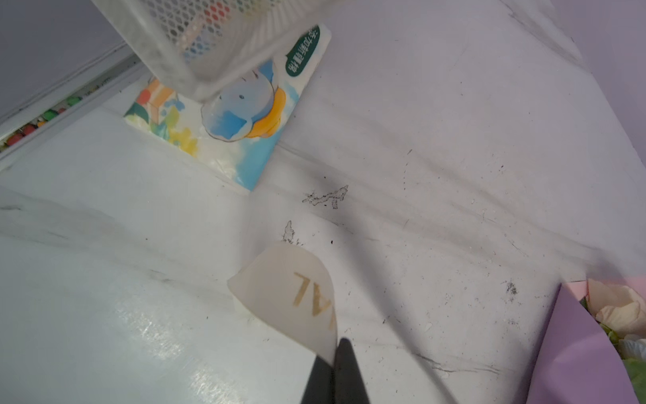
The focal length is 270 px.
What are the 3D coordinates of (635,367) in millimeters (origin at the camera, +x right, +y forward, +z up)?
(354, 283, -175)

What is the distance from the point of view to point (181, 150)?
0.600 ft

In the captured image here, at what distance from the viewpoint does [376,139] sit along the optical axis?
28.1 centimetres

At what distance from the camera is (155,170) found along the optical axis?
230 millimetres

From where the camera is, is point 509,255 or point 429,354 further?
point 509,255

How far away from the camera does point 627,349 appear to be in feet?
0.966

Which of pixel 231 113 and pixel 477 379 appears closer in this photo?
pixel 231 113

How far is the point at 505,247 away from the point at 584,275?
0.468 ft

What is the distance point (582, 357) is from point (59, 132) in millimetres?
534

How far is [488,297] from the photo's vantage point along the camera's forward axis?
0.305 metres

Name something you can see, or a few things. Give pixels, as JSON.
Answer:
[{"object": "ribbon", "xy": [288, 286]}]

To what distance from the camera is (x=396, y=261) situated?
10.97 inches

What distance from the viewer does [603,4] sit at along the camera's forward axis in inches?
13.05

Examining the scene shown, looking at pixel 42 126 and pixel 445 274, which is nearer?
pixel 42 126

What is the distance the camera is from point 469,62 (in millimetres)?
315

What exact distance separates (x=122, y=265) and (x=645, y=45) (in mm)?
631

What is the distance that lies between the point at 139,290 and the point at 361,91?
26.0 cm

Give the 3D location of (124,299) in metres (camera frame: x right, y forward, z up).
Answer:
(-0.155, 0.220, -0.071)
